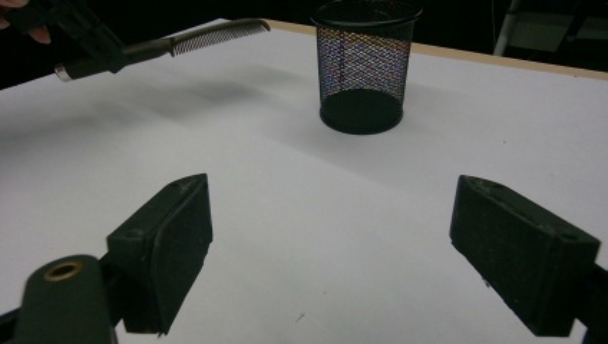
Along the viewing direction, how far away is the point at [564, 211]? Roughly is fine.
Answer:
20 centimeters
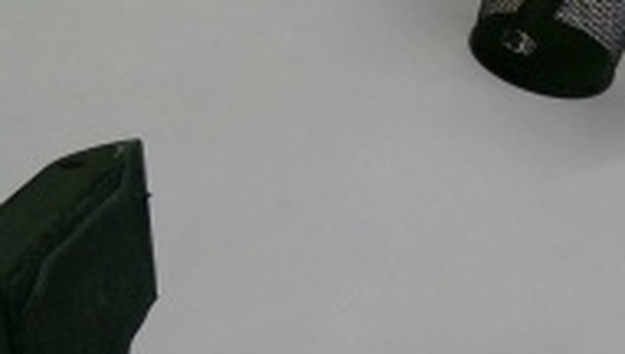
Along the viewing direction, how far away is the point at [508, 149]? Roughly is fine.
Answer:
32 centimeters
